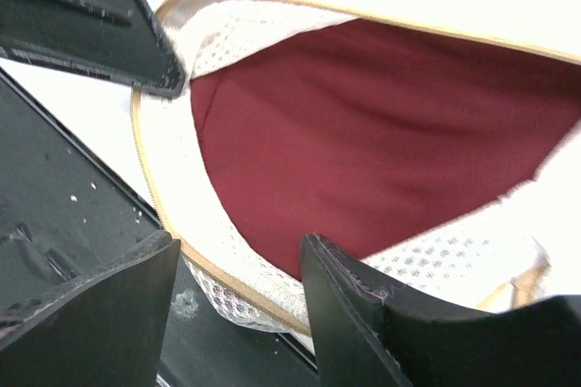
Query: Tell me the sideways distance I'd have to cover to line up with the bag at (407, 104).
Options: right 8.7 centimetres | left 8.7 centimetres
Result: right 8.7 centimetres
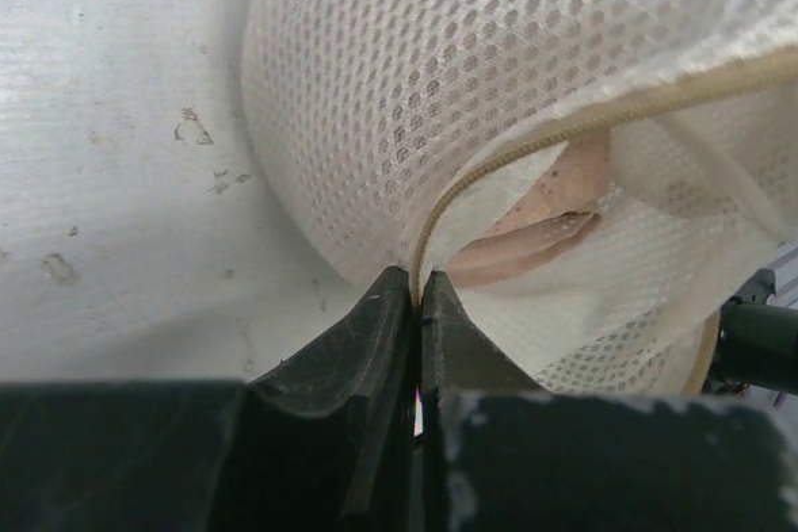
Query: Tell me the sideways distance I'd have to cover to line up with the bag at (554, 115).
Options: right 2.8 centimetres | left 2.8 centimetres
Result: right 2.8 centimetres
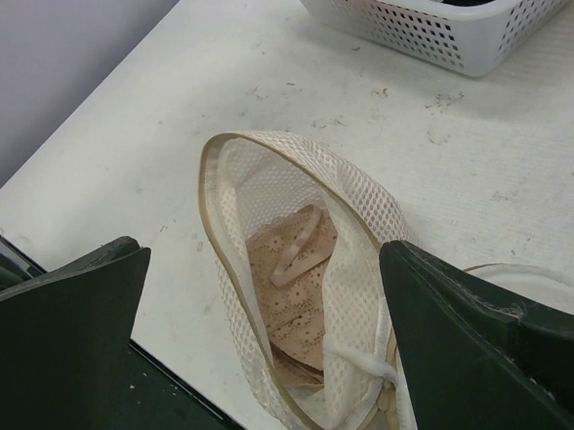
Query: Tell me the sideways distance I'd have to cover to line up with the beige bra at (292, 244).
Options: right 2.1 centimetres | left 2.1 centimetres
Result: right 2.1 centimetres
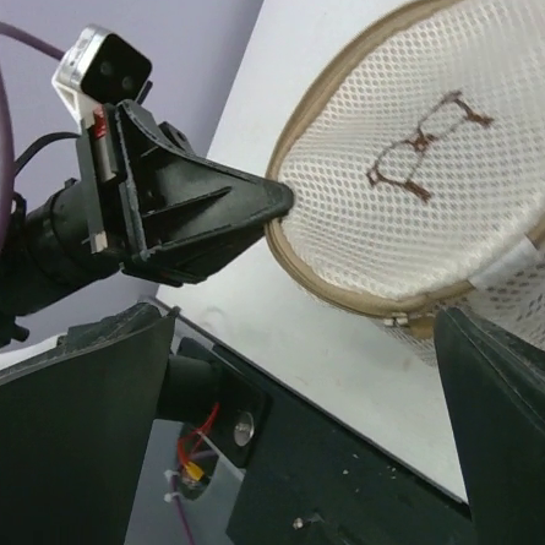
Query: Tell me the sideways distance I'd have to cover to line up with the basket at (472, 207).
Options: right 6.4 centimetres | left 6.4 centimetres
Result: right 6.4 centimetres
